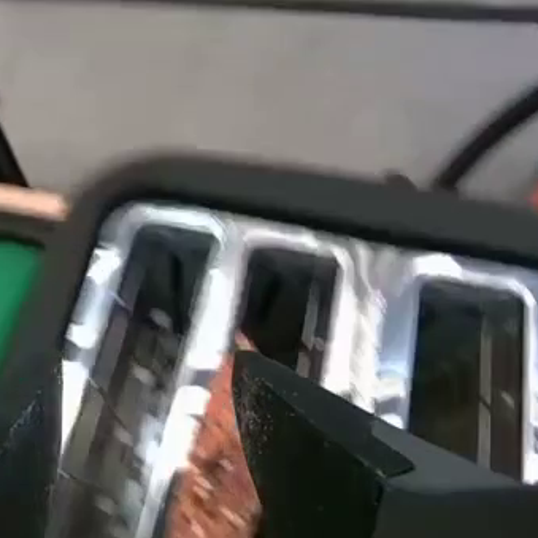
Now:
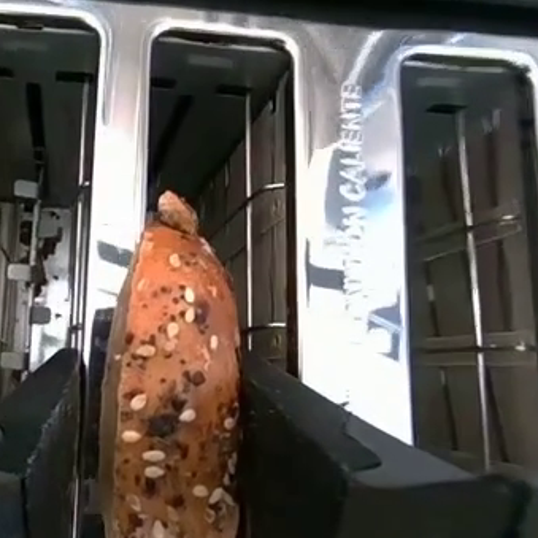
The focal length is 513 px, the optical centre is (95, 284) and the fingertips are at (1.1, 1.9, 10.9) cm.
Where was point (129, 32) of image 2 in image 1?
[237, 240]
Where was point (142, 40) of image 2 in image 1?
[244, 246]
